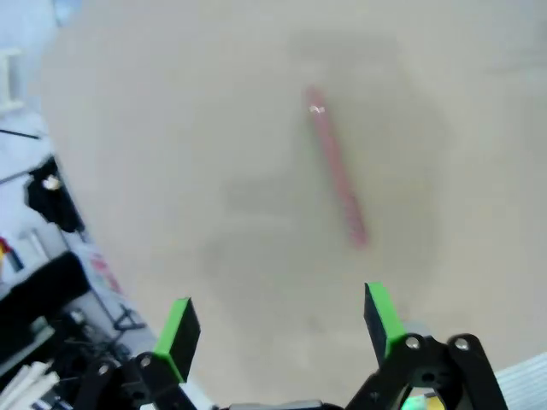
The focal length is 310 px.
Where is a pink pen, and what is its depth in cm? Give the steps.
Position in the image: (331, 149)
Edge pixels: (310, 87), (362, 245)
Apparent size = sqrt((362 - 310)^2 + (245 - 87)^2) = 166 px
Actual size ≈ 13.8 cm
Depth = focal length * actual size / apparent size = 310 * 13.8 / 166 = 25.8 cm
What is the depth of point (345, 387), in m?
0.34
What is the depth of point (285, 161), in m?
0.25
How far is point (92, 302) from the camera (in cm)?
192.7
